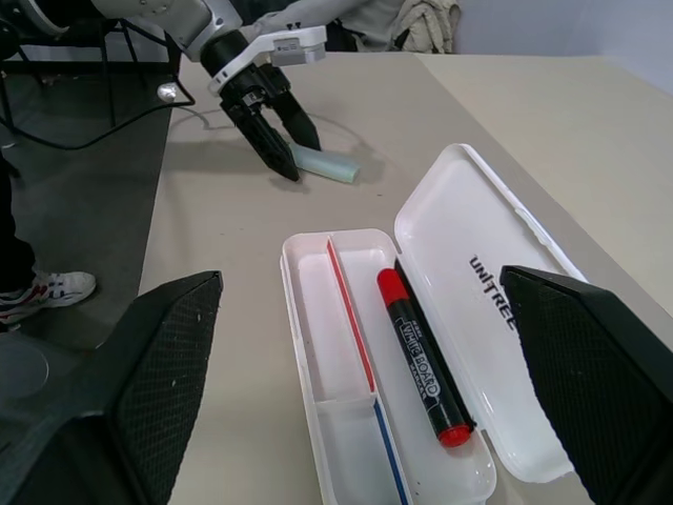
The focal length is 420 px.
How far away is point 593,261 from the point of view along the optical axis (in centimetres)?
35.3

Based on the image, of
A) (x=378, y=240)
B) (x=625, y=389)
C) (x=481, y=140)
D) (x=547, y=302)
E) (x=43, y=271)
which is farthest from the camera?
(x=43, y=271)

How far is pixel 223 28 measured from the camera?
0.336 metres

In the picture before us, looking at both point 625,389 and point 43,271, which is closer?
point 625,389

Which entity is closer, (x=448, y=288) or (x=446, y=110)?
(x=448, y=288)

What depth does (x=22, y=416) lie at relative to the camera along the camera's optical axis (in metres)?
0.344

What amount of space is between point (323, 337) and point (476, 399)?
3.88 inches

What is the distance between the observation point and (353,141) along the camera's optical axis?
17.63 inches

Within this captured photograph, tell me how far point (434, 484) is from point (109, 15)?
389 mm

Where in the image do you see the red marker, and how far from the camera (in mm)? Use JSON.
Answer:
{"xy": [421, 357], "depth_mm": 243}

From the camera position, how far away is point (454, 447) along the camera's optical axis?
8.73 inches

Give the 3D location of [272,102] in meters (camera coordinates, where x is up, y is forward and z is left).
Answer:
(0.137, 0.379, 0.053)

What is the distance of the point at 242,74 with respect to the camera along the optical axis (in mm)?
339

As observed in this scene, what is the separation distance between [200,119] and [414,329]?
34.4cm

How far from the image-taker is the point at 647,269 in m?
0.348

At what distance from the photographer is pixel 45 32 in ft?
1.026

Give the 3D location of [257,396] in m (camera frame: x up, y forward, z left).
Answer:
(-0.083, 0.237, 0.042)

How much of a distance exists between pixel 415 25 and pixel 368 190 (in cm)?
97.7
